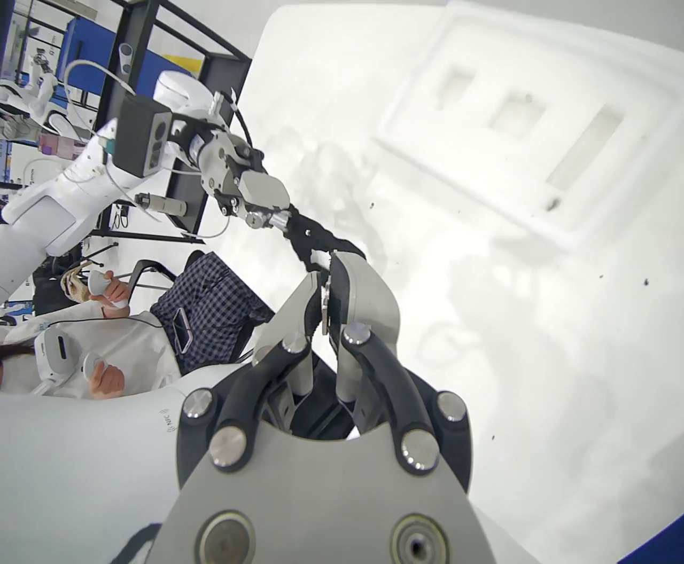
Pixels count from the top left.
> How far from the camera would you say the surface at (x=529, y=9) is?
A: 11.2 inches
B: 18.9 inches
C: 53.3 inches
D: 31.7 inches
A: 11.2 inches
> Find the distance between the surface at (x=61, y=376) and the camera.
A: 44.9 inches
B: 24.1 inches
C: 83.7 inches
D: 12.9 inches
B: 24.1 inches
> Compute the norm of the vector from the surface at (x=61, y=376) to the surface at (x=538, y=334).
A: 74.1 inches
B: 40.5 inches
B: 40.5 inches
> How much farther away does the surface at (x=271, y=63) sit than the surface at (x=484, y=303)?
A: 17.7 inches
B: 8.4 inches
B: 8.4 inches
> Find out if the surface at (x=543, y=208) is farther than 20 inches from the camera
A: No
B: Yes
A: No
